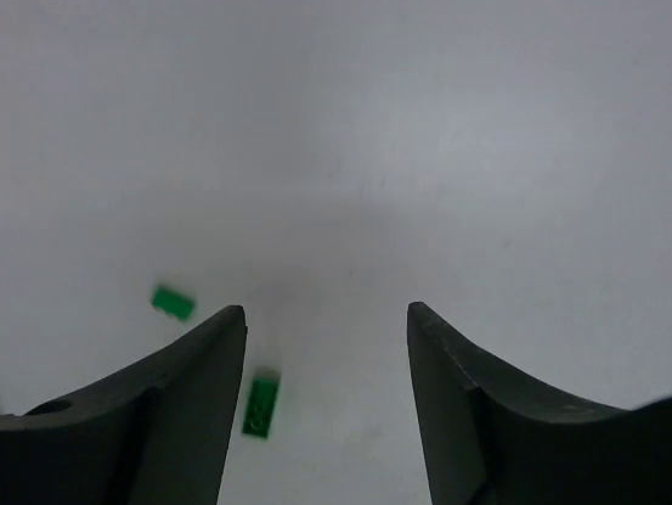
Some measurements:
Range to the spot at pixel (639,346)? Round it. approximately 26 cm
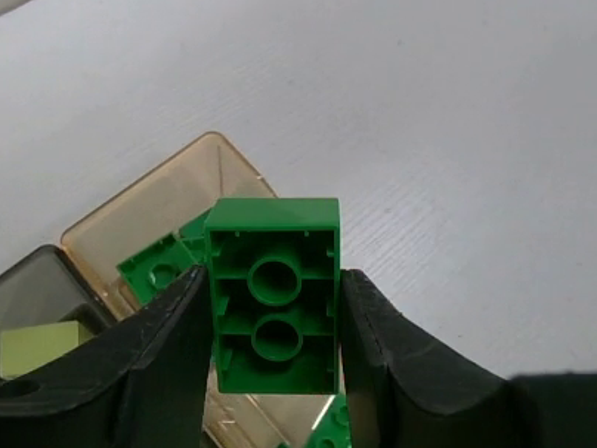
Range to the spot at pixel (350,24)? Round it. approximately 36 cm
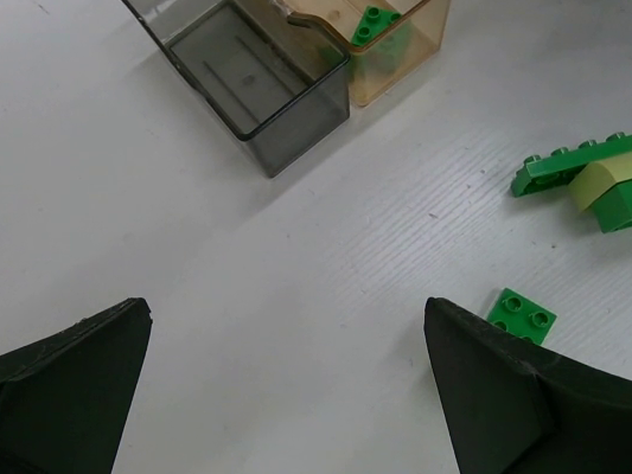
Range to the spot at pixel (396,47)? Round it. approximately 29 cm
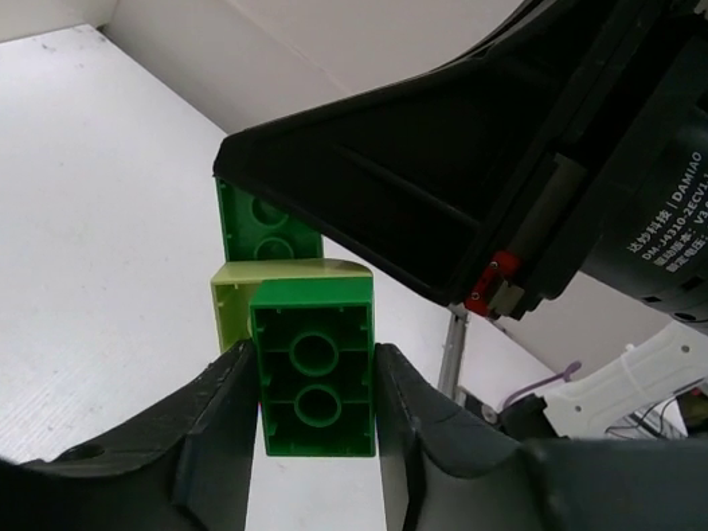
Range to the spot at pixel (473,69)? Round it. approximately 14 cm
